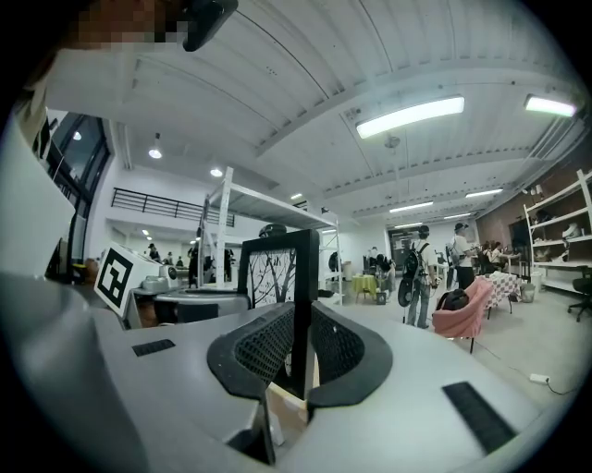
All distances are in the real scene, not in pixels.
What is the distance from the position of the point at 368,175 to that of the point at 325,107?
189.7 centimetres

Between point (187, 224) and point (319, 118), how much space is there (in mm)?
7470

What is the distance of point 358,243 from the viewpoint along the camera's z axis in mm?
5960

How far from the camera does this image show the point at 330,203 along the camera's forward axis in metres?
3.859

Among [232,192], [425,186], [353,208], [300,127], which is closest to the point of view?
[232,192]

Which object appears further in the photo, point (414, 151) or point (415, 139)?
point (414, 151)

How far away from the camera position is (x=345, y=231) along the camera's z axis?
6331 millimetres

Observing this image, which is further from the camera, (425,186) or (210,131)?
(425,186)

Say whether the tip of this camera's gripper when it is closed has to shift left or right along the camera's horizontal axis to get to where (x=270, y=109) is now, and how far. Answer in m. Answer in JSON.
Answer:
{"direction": "left", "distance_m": 0.355}

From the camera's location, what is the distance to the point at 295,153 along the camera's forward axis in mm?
2100

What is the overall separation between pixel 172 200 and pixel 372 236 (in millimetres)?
9219

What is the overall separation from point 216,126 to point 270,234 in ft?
5.324

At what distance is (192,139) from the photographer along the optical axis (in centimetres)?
150.7

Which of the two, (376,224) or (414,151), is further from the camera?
(376,224)

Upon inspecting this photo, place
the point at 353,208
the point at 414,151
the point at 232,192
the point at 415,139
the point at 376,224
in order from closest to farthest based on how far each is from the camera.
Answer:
the point at 232,192 < the point at 415,139 < the point at 414,151 < the point at 353,208 < the point at 376,224

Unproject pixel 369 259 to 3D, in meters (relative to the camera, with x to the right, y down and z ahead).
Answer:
(2.671, 0.926, 5.144)

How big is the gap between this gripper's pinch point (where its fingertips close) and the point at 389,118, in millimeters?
1740

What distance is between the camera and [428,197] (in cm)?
338.5

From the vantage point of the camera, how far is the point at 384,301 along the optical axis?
313.6cm

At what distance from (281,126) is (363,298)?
457.1 cm

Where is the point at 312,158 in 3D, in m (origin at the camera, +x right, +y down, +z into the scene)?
(0.184, -1.340, 2.235)

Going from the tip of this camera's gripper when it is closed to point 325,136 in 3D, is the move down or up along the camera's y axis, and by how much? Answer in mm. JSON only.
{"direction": "up", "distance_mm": 1478}

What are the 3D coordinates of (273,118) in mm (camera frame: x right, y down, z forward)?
(-350, -1454, 1418)

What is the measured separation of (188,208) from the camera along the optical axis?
5.689 m

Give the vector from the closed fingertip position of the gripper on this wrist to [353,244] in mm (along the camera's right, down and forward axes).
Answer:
(2354, 339, 5949)

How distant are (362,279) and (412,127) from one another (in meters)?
3.450

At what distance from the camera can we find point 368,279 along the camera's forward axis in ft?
11.500
